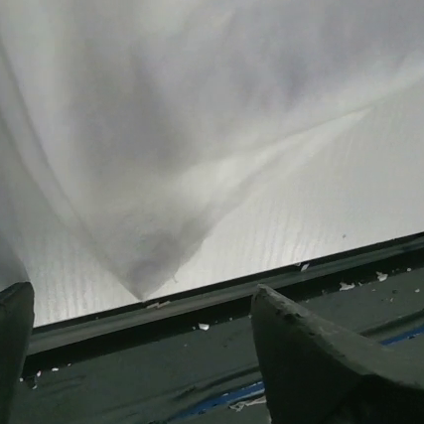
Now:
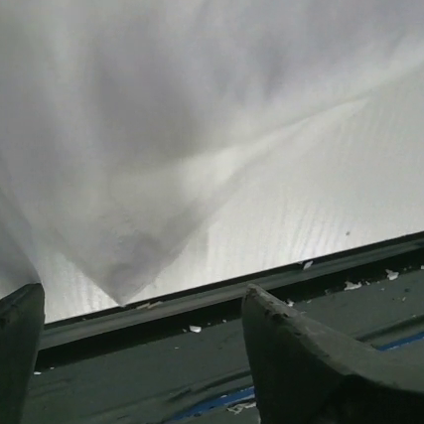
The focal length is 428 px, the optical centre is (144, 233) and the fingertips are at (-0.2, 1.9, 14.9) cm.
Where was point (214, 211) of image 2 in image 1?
[226, 213]
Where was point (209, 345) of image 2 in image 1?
[214, 342]
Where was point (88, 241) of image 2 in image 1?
[113, 239]
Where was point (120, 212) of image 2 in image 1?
[144, 211]
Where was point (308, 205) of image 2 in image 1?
[308, 209]
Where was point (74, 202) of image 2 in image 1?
[103, 201]
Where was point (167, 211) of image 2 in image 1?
[186, 211]
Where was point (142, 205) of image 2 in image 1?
[164, 205]
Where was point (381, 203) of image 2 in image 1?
[374, 208]
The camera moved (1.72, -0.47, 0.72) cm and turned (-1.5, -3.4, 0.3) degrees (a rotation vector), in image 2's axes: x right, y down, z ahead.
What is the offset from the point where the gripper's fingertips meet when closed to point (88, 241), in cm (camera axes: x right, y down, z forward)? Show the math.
In image 1: (113, 239)
Lens distortion: small
With the camera's turn undone = (113, 239) rotated by (1.5, 3.4, -0.3) degrees = (138, 228)
Parallax in x = 138 − 88 = 50 px
Pixels from centre = 138 − 144 = -6 px
Depth = (focal length × move right − pixels from centre × move ahead) ÷ parallax = (428 × 1.72 − (-6) × 0.72) ÷ 50 = (736.16 − (-4.32)) ÷ 50 = 740.48 ÷ 50 = 14.8 cm
Right of the camera = (x − centre x) × depth ÷ focal length = (88 − 144) × 14.8 ÷ 428 = -1.9 cm
Down from the camera = (y − centre y) × depth ÷ focal length = (241 − 233) × 14.8 ÷ 428 = 0.3 cm
Offset = (right, down, depth) − fingertips = (-1.9, 0.3, 14.8) − (-0.2, 1.9, 14.9) = (-1.7, -1.6, -0.1) cm
Would closing now pinch that exact spot? maybe
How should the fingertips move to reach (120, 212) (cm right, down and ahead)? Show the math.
In image 1: (144, 211)
Lens distortion: small
With the camera's turn undone = (144, 211) rotated by (1.5, 3.4, -0.3) degrees = (169, 200)
Parallax in x = 169 − 120 = 49 px
Pixels from centre = 169 − 144 = 25 px
Depth = (focal length × move right − pixels from centre × move ahead) ÷ parallax = (428 × 1.72 − 25 × 0.72) ÷ 49 = (736.16 − 18) ÷ 49 = 718.16 ÷ 49 = 14.7 cm
Right of the camera = (x − centre x) × depth ÷ focal length = (120 − 144) × 14.7 ÷ 428 = -0.8 cm
Down from the camera = (y − centre y) × depth ÷ focal length = (212 − 233) × 14.7 ÷ 428 = -0.7 cm
Offset = (right, down, depth) − fingertips = (-0.8, -0.7, 14.7) − (-0.2, 1.9, 14.9) = (-0.6, -2.6, -0.2) cm
Would closing now pinch that exact spot? no
